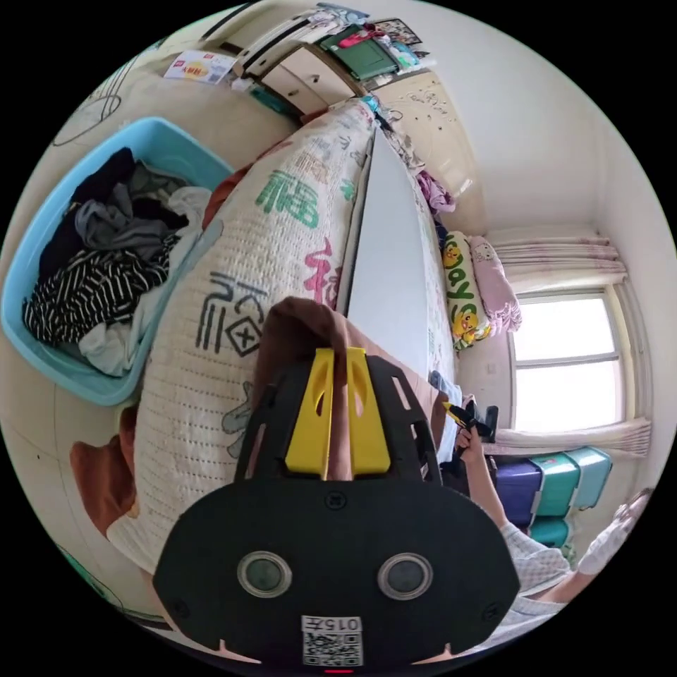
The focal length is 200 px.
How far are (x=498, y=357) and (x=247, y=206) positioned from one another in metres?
1.948

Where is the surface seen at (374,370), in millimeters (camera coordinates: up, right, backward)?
(-13, 18, -101)

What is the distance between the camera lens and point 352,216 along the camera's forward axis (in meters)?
0.309

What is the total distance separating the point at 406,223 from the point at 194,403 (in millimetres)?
714

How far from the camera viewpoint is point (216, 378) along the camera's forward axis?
131 mm

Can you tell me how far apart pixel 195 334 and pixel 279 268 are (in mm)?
100

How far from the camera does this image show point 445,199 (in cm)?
125.6

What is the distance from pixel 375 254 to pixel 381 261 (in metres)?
0.023

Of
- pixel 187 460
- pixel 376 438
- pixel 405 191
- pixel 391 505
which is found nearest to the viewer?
pixel 391 505

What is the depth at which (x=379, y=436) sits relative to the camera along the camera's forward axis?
7.0cm

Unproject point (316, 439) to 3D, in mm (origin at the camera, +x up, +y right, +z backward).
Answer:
(-35, -9, -70)

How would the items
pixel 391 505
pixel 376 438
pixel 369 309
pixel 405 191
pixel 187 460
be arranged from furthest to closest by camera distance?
pixel 405 191, pixel 369 309, pixel 187 460, pixel 376 438, pixel 391 505

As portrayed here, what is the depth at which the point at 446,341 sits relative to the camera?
1023mm

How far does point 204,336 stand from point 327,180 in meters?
0.316

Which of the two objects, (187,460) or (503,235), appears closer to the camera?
(187,460)

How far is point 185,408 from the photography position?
11.2 cm

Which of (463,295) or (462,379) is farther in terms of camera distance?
(462,379)

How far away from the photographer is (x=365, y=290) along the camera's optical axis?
289 mm

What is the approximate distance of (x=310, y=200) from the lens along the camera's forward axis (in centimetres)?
22.4

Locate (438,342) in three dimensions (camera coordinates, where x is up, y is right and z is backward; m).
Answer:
(0.016, 0.425, -0.798)

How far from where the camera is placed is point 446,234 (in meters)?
1.412

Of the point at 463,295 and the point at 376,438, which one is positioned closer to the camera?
the point at 376,438
